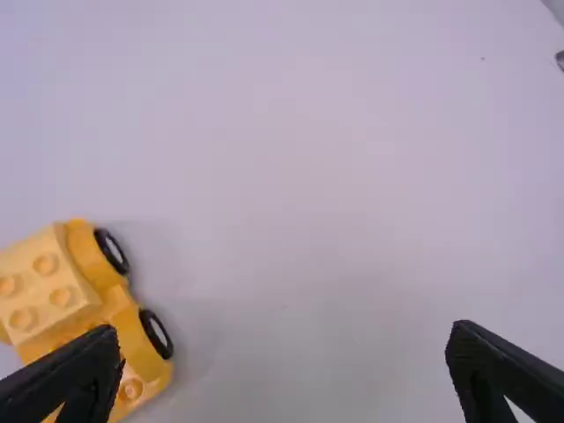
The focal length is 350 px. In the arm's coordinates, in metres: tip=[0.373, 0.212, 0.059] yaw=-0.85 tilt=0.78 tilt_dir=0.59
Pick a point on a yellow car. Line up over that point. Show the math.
Yellow car: pixel (85, 309)
Spot straight below the gripper: (264, 336)
Offset right in the picture ≈ -0.082 m
Offset up in the picture ≈ 0.012 m
Picture right, in the arm's axes = (cos(yaw), sin(yaw)) = (cos(-0.85), sin(-0.85)) = (0.660, -0.751)
Picture up, in the arm's axes = (-sin(yaw), cos(yaw)) = (0.751, 0.660)
Move = offset right · picture right + offset up · picture up = -0.082 · (0.660, -0.751) + 0.012 · (0.751, 0.660) = (-0.045, 0.070) m
New position = tip + move = (0.373, 0.212) + (-0.045, 0.070) = (0.328, 0.282) m
Distance to move = √((-0.045)² + 0.070²) = 0.083 m
Lined up before the move (within 0.02 m)? 0.083 ≥ 0.02, so no
